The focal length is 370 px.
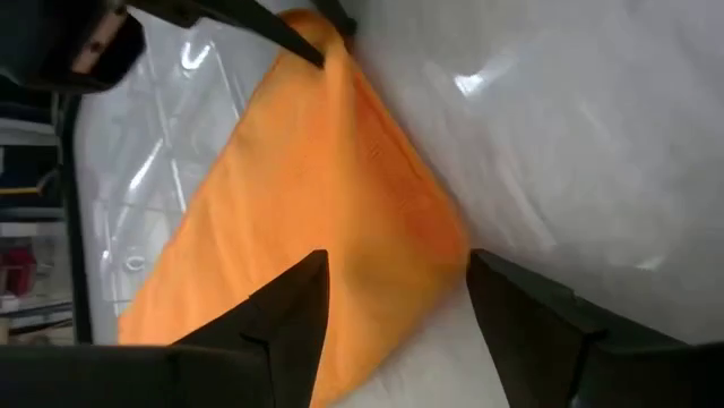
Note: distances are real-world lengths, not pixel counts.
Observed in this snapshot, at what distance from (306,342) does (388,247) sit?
61 mm

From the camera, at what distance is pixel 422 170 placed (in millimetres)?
131

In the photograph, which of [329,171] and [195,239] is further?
[195,239]

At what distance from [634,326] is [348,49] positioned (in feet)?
0.45

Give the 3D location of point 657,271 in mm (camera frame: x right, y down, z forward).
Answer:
(70, 15, 86)

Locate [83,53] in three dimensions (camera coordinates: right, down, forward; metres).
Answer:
(-0.122, -0.067, 0.157)

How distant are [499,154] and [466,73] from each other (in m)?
0.03

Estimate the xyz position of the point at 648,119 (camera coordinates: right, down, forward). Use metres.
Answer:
(0.068, -0.021, 0.087)

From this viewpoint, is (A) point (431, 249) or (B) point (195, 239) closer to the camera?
(A) point (431, 249)

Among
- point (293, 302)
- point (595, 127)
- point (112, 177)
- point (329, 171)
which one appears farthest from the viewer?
point (112, 177)

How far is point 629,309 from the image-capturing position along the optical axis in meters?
0.09

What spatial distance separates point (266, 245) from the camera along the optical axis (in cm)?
19.4

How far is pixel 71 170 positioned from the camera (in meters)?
0.57

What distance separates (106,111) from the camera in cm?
43.0

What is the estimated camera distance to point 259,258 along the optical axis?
0.20m

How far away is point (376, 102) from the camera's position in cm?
14.3

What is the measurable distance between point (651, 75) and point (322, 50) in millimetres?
118

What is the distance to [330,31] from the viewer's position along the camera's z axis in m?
0.16

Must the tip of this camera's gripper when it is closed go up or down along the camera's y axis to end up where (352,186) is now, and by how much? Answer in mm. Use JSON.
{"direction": "up", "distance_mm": 27}

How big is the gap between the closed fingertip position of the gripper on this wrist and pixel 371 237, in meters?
0.03

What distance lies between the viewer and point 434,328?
0.13 metres

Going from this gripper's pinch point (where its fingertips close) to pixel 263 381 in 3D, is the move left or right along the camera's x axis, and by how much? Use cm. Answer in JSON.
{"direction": "left", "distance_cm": 2.6}

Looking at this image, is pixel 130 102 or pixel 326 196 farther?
pixel 130 102

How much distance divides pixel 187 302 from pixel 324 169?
166mm

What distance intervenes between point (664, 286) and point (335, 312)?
10.7cm

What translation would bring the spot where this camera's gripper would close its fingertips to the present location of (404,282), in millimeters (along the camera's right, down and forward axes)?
(4, 8, 23)

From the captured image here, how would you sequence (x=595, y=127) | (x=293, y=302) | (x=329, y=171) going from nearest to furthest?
(x=293, y=302)
(x=595, y=127)
(x=329, y=171)
